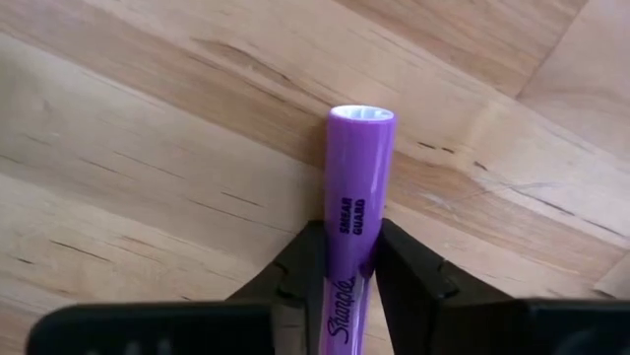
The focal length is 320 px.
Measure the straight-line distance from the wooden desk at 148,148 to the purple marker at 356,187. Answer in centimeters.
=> 6.2
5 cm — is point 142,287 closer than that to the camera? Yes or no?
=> No.
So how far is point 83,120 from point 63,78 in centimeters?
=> 1.2
